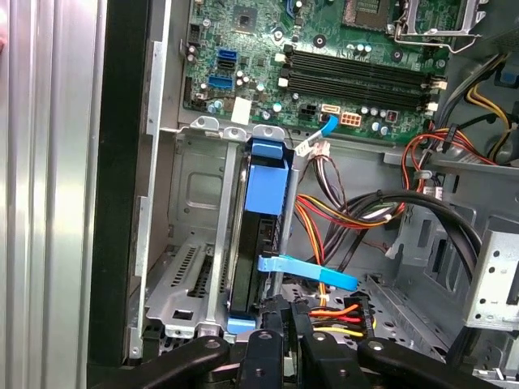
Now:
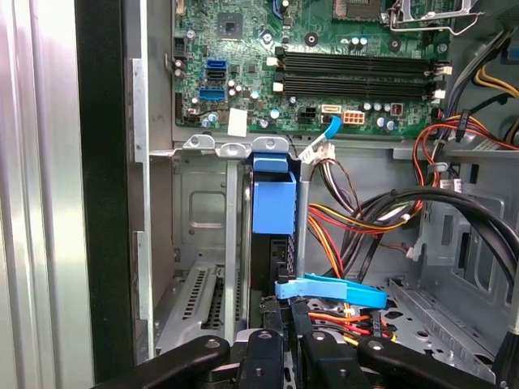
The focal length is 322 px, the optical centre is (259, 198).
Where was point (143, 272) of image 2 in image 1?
[142, 234]
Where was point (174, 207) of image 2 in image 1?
[173, 185]
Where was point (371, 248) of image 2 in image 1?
[353, 244]
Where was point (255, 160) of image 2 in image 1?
[254, 144]
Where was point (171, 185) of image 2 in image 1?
[172, 163]
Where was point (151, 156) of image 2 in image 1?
[160, 131]
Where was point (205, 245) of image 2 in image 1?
[198, 224]
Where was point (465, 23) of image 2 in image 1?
[463, 42]
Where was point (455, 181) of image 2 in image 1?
[437, 188]
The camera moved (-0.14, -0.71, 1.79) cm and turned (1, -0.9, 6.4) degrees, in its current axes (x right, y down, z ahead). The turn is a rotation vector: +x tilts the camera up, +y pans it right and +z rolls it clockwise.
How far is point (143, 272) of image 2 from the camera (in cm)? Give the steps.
In image 1: (142, 234)
Lens distortion: small
Without the rotation = (142, 234) rotated by (-1, 0.9, -6.4) degrees = (152, 252)
Disparity in y = 252 - 272 = -20 px
Pixels from centre = 252 - 198 = 54 px
Depth = (focal length * move down - pixels from centre * move ahead) / disparity = (322 * (-0.71) - 54 * 1.79) / (-20) = (-228.62 - 96.66) / (-20) = -325.28 / (-20) = 16.3 cm
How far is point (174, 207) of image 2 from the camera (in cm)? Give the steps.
In image 1: (173, 185)
Lens distortion: small
Without the rotation = (173, 185) rotated by (-1, 0.9, -6.4) degrees = (178, 200)
Disparity in y = 200 - 207 = -7 px, too small to triangulate
Depth: about 31.4 cm
